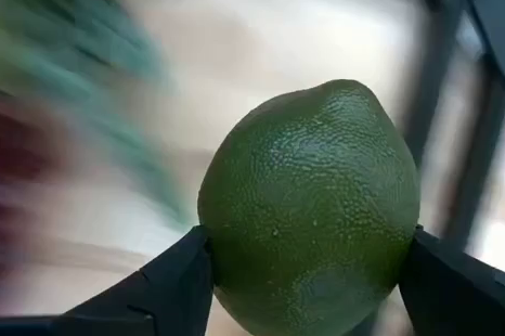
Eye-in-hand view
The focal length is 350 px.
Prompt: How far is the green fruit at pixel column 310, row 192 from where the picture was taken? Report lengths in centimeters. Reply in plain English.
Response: The distance from the camera to the green fruit at pixel column 310, row 192 is 8.2 centimeters.

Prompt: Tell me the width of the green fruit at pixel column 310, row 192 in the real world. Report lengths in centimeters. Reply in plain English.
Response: The green fruit at pixel column 310, row 192 has a width of 5.6 centimeters.

